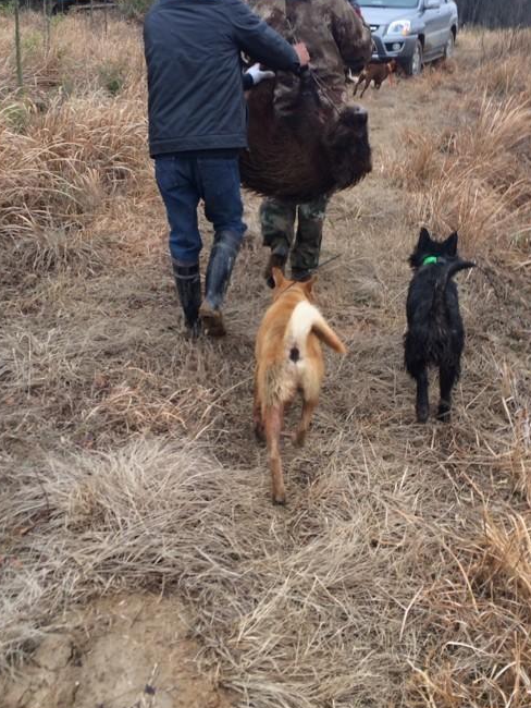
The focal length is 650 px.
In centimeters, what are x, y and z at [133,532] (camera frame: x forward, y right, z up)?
(238, -48, -64)

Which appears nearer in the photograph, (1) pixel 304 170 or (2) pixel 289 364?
(2) pixel 289 364

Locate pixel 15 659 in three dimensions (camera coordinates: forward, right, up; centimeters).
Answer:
(197, -73, -89)

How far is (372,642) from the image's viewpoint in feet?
6.97

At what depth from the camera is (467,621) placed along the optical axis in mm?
2161

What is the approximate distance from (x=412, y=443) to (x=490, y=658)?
3.84ft

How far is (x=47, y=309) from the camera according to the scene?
404cm

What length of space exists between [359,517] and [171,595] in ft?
2.58

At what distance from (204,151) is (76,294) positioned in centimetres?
157

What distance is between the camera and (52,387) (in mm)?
3307

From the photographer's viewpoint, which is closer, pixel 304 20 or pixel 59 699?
pixel 59 699

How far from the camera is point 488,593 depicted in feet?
7.48

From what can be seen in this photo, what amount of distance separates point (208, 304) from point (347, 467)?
1.13 meters

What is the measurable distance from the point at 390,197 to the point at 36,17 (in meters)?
7.64

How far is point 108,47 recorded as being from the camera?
828 centimetres

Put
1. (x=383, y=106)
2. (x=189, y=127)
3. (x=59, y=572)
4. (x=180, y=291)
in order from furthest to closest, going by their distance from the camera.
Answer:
(x=383, y=106), (x=180, y=291), (x=189, y=127), (x=59, y=572)

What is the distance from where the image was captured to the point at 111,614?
2136 mm

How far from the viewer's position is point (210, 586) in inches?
87.9

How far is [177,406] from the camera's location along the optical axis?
125 inches

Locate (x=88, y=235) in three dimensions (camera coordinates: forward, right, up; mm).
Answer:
(4806, -1325, 887)

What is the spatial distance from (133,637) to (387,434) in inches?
61.1

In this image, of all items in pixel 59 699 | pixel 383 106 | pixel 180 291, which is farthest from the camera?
pixel 383 106
